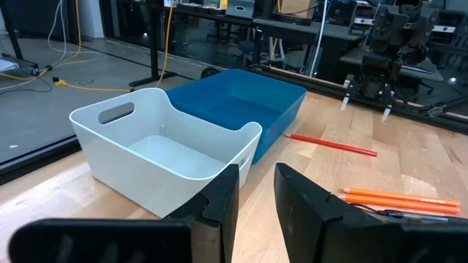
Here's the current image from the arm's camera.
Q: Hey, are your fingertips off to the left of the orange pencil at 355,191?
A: yep
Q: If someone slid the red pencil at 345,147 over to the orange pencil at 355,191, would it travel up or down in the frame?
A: down
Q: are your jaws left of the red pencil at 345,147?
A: yep
